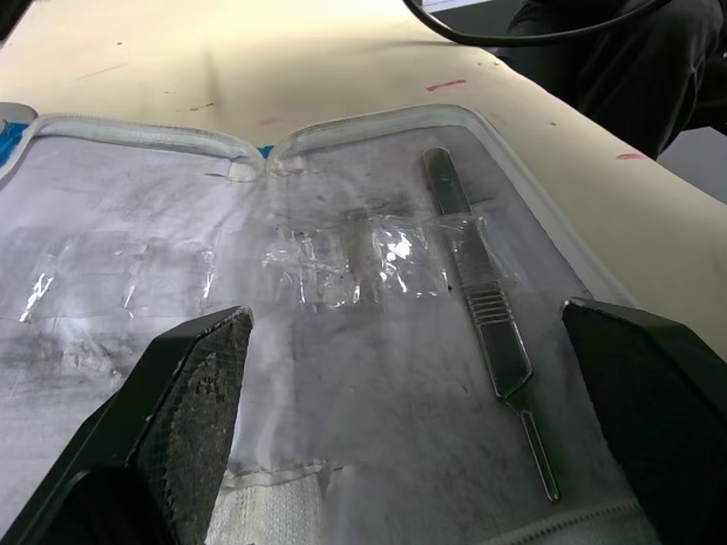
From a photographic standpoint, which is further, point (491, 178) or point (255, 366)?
point (491, 178)

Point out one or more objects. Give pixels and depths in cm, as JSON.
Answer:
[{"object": "slim handled instrument", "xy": [486, 307], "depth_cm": 10.5}]

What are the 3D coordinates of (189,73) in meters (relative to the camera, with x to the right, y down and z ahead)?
(-0.097, -0.111, 0.254)

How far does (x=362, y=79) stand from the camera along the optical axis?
0.723 ft

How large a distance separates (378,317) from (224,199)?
0.214 feet

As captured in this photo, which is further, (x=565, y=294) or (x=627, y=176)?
(x=627, y=176)

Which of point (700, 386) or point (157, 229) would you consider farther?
point (157, 229)

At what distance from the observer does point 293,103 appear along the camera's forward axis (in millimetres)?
207

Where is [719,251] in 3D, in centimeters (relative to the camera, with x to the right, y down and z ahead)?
(8.5, -0.5, 10.9)

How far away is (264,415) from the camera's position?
0.092 m

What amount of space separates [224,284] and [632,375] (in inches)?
3.58

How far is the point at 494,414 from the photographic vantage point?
0.291ft

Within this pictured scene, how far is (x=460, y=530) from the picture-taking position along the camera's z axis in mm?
75

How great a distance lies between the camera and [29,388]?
9.4cm

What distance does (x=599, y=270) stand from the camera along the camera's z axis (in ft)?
0.348

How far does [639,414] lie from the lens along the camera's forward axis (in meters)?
0.073

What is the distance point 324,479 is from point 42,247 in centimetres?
10.2

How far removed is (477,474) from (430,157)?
0.098m
